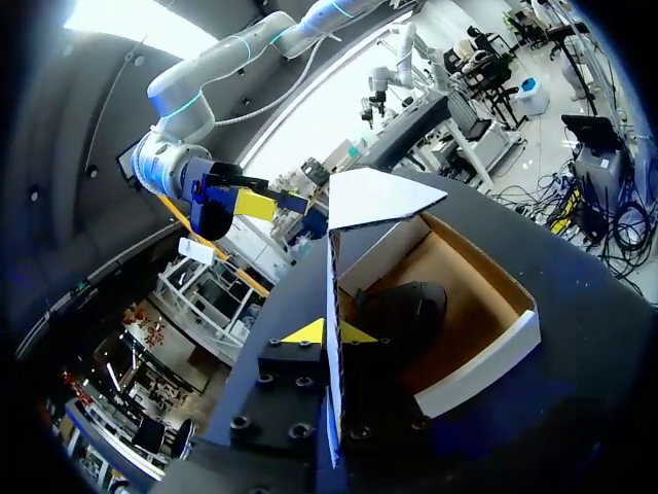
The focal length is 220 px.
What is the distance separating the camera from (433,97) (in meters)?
1.414

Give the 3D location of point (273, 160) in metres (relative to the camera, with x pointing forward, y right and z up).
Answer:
(4.749, -1.336, 1.919)

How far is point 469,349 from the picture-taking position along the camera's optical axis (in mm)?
109

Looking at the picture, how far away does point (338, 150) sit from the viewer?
4.439 meters

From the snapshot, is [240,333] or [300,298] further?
[240,333]

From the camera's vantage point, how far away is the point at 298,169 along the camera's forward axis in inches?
188.21

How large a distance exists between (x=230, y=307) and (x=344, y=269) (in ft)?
10.394

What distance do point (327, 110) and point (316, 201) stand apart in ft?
6.870

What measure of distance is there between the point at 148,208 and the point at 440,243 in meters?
4.181

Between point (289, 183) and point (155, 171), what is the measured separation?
4.878m

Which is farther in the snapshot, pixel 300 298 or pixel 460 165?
pixel 460 165

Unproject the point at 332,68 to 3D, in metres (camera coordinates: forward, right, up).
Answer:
(3.733, 0.041, 3.873)

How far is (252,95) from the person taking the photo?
3.624 m

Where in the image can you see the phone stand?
(403,310)

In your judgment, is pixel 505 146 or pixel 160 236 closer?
pixel 505 146

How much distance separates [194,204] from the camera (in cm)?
25.1

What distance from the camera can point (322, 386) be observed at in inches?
2.57

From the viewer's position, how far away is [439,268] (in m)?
0.193
